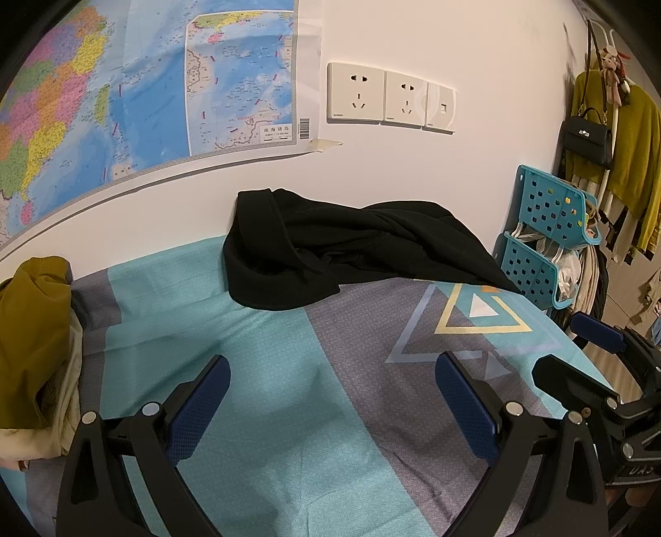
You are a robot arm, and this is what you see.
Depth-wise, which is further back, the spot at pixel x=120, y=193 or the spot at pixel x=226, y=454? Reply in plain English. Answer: Between the spot at pixel x=120, y=193 and the spot at pixel x=226, y=454, the object deeper in the scene is the spot at pixel x=120, y=193.
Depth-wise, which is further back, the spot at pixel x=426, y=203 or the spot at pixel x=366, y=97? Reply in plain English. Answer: Between the spot at pixel x=426, y=203 and the spot at pixel x=366, y=97, the object deeper in the scene is the spot at pixel x=426, y=203.
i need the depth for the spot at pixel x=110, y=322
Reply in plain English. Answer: From the viewpoint of this photo, the spot at pixel x=110, y=322 is 10.5 in away.
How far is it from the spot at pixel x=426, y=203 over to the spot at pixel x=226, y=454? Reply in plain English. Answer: From the spot at pixel x=426, y=203 to the spot at pixel x=226, y=454 it is 17.3 in.
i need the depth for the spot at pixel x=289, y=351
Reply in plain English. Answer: Measured from the camera, the spot at pixel x=289, y=351 is 9.6 in away.
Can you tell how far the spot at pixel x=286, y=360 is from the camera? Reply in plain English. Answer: Along the camera's viewing axis, the spot at pixel x=286, y=360 is 9.3 in out.
